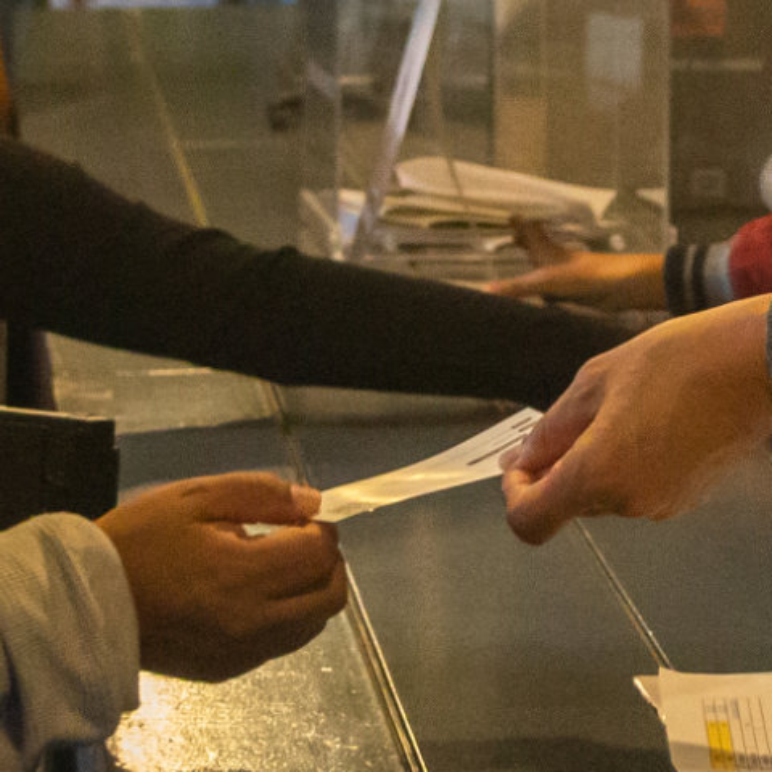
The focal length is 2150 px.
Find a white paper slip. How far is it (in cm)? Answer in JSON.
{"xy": [425, 472], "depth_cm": 92.4}
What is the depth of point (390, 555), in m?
1.100
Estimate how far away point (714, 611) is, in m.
1.003
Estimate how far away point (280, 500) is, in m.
0.882
